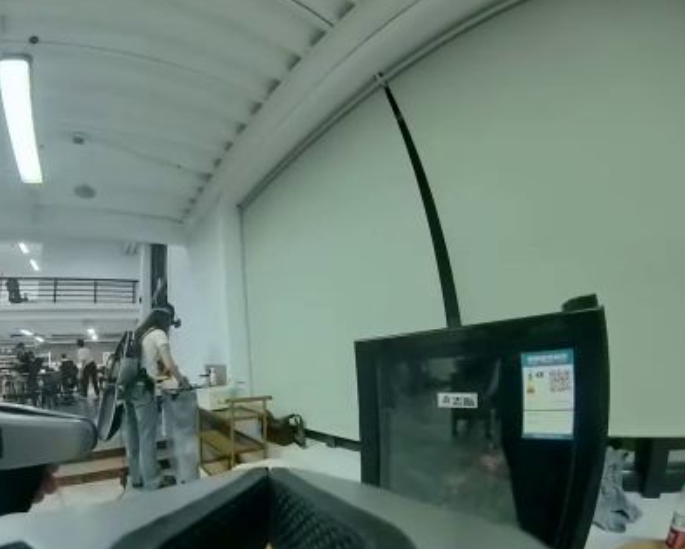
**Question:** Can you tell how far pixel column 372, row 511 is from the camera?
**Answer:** 0.2 ft

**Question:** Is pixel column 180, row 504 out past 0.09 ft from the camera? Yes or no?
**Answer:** yes

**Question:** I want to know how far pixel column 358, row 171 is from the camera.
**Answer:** 5.3 ft

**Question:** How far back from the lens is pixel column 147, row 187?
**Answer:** 7.4 ft

